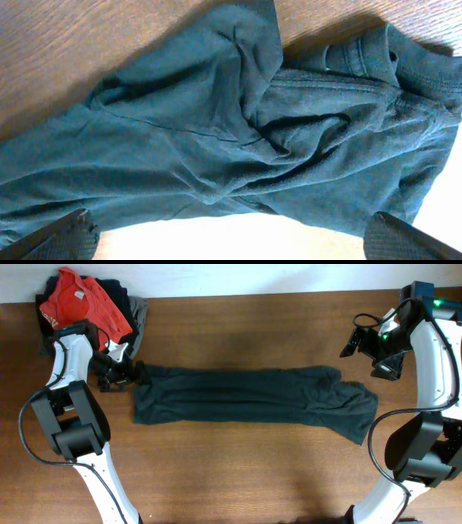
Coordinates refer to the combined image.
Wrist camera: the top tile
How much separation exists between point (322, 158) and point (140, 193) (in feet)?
0.61

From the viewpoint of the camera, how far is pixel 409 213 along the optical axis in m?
0.25

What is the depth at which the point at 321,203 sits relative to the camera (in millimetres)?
261

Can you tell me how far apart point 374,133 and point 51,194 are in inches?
13.89

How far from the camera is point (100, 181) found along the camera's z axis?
0.32 meters

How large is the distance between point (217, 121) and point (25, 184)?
0.950 feet

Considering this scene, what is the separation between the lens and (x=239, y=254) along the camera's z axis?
1.128 feet

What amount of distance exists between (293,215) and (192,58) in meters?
0.17

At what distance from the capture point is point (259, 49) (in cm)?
21.1

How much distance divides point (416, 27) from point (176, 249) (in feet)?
1.12

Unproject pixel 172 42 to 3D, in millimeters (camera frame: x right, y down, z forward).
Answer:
(-48, -72, 240)

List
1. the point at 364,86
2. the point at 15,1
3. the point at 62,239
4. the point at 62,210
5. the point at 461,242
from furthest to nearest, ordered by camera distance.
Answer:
the point at 62,210 > the point at 15,1 > the point at 461,242 > the point at 364,86 > the point at 62,239

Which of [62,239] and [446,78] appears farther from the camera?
[446,78]

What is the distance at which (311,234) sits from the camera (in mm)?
302

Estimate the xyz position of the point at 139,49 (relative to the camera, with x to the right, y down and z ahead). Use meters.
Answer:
(-0.085, -0.075, 0.267)

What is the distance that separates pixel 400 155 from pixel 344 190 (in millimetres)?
53

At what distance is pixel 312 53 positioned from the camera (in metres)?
0.21

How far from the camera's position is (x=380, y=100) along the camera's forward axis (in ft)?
0.62

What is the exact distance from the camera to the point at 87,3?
262 mm

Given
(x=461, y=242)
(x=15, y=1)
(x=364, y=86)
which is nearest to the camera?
(x=364, y=86)

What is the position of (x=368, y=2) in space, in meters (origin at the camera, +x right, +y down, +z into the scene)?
(0.096, -0.089, 0.200)

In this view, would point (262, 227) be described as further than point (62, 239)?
Yes

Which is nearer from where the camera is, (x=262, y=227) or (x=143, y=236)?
(x=262, y=227)
